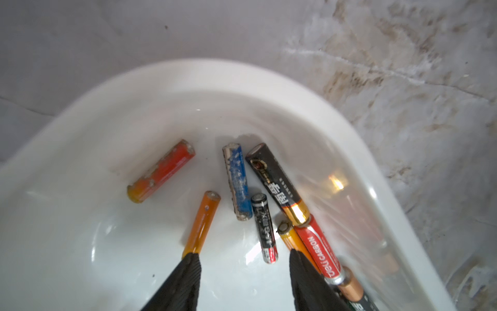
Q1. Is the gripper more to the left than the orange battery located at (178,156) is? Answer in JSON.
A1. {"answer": false}

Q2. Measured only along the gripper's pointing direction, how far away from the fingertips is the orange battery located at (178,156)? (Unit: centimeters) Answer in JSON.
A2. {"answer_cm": 3}

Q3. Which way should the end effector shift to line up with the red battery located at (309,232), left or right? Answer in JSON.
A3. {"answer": "right"}

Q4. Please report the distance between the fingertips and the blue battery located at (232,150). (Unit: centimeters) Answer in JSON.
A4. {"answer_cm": 6}

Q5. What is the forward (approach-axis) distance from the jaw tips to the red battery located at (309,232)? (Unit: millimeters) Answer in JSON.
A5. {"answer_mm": 15}

